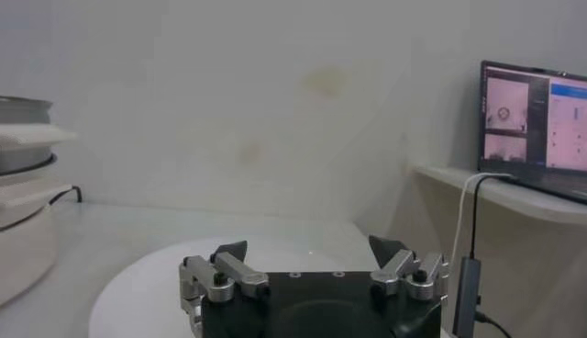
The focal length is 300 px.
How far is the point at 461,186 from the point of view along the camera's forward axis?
1.848 ft

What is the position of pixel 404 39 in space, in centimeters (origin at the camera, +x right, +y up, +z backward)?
(25.2, 31.2, -69.2)

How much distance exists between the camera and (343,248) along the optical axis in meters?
0.579

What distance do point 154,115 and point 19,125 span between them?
355mm

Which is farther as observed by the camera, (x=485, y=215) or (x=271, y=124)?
(x=485, y=215)

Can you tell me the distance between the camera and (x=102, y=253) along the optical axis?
46.4cm

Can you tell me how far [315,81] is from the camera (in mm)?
682

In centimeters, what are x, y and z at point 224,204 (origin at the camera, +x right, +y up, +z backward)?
(-16.6, -6.9, -70.4)

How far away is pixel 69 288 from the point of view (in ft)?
1.223

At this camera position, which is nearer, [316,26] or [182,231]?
[182,231]

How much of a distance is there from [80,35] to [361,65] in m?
0.599

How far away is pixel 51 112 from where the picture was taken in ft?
2.066

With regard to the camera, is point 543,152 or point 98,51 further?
point 543,152

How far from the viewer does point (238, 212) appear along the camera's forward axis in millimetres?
709

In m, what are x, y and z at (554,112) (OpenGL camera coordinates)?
(0.622, 0.149, -0.719)

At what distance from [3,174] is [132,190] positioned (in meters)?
0.380

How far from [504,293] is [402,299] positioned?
86.7 centimetres

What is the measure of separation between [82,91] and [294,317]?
2.334 feet

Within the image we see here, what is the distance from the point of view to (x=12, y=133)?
11.06 inches

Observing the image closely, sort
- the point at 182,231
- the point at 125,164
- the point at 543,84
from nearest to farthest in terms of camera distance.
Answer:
the point at 182,231
the point at 125,164
the point at 543,84

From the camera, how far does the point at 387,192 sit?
753mm

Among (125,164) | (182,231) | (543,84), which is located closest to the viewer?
(182,231)

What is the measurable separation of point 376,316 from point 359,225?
2.109ft
